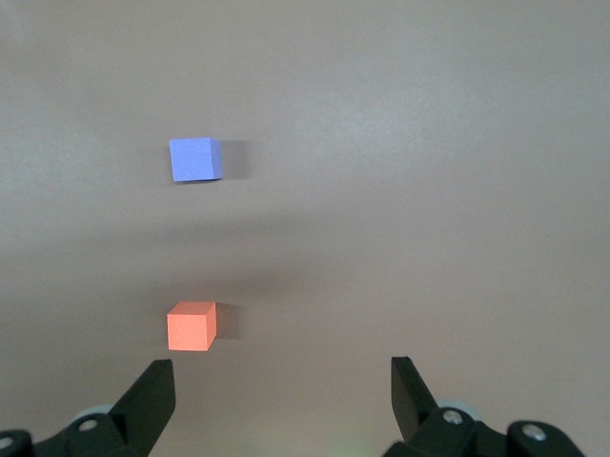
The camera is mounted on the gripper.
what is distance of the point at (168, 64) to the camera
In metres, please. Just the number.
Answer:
0.561
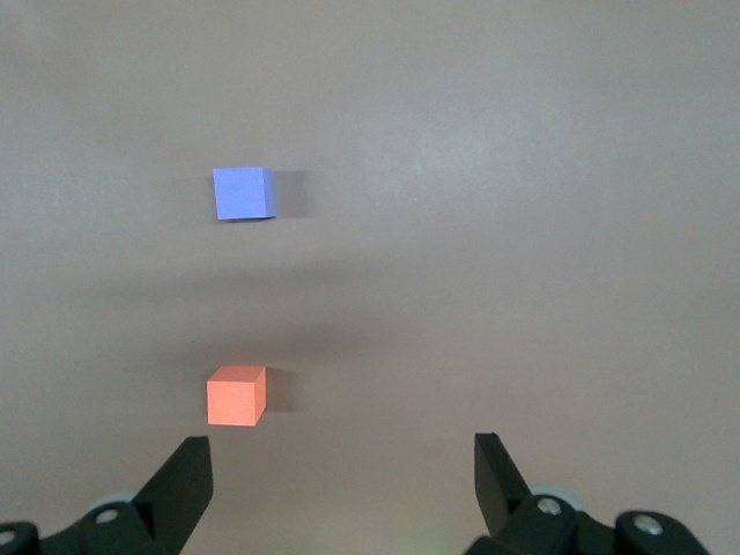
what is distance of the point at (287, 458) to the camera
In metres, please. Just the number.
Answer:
0.650
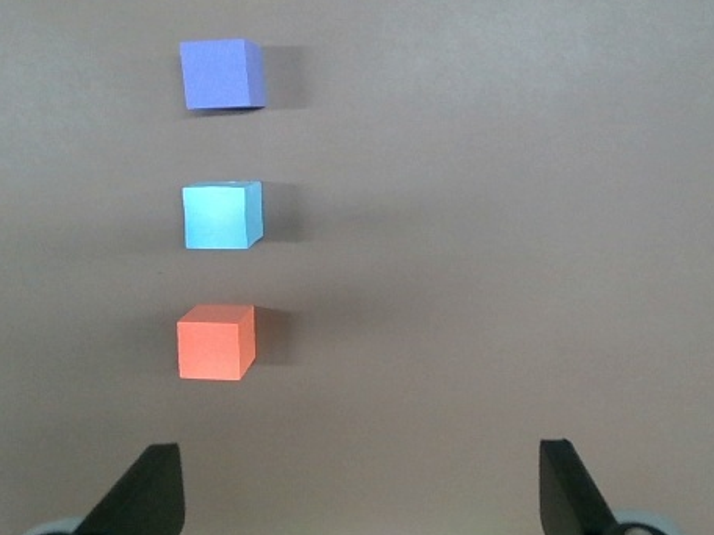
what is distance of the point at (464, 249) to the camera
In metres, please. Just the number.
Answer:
0.621
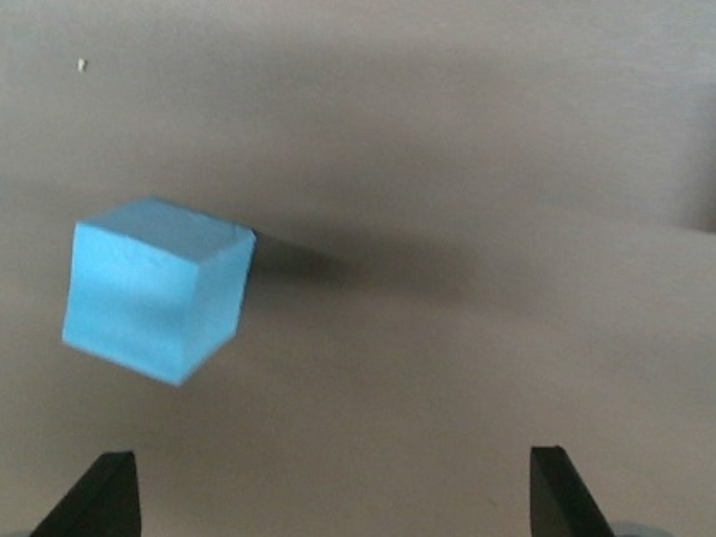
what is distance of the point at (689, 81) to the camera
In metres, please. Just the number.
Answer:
0.259
